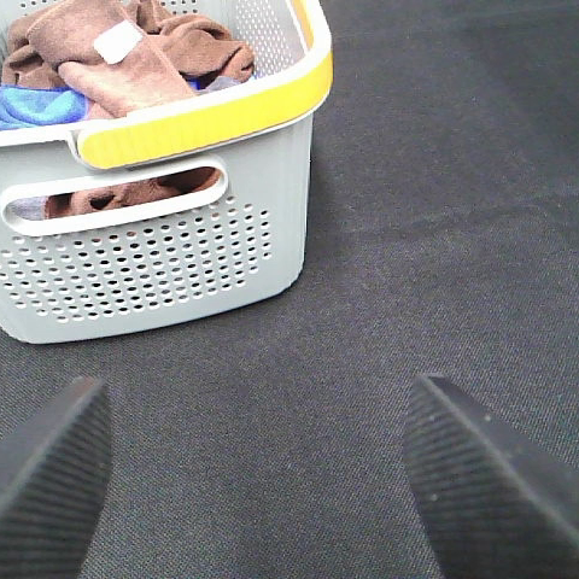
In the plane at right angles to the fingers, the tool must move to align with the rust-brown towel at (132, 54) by 3.5 inches to the left and 2.3 inches up.
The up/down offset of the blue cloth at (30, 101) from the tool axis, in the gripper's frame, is 0.9 inches up.
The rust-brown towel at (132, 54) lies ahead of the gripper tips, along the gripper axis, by 15.3 inches.
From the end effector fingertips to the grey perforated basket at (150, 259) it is 9.9 inches.
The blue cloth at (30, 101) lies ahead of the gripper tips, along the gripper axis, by 15.8 inches.
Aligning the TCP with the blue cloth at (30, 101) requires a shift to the left.
